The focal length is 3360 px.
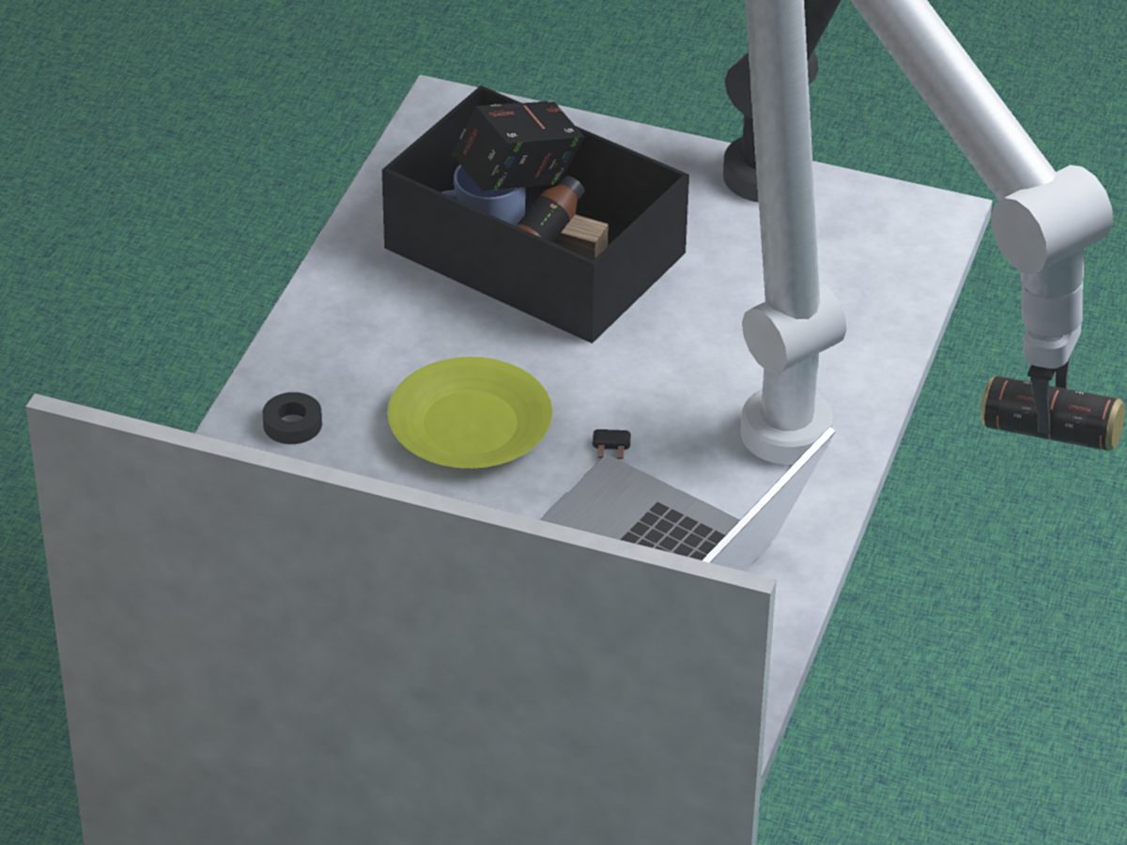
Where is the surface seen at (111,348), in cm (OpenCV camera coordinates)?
(-70.1, -11.4, 521.6)

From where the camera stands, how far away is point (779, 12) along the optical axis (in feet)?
11.220

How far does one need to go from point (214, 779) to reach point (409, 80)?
2324 mm

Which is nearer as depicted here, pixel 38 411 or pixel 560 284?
pixel 38 411

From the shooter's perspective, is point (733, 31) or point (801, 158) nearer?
point (801, 158)

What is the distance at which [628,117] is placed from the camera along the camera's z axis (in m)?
5.659

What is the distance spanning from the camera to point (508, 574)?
324.9 centimetres

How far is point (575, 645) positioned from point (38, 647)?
1650mm

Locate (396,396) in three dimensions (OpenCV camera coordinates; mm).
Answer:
(-188, -29, 3797)

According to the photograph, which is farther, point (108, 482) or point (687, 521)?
point (687, 521)

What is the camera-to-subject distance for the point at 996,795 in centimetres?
456.6

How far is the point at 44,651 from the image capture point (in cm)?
474.4

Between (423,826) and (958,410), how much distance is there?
180.6 centimetres

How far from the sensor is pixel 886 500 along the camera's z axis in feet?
16.357

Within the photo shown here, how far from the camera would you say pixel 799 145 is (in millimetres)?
3515

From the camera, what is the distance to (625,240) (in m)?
3.862

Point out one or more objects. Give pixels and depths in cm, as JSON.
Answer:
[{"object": "block", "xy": [584, 237], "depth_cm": 396.4}, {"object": "can", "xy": [1065, 414], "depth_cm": 330.5}]

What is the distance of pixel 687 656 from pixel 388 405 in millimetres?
701
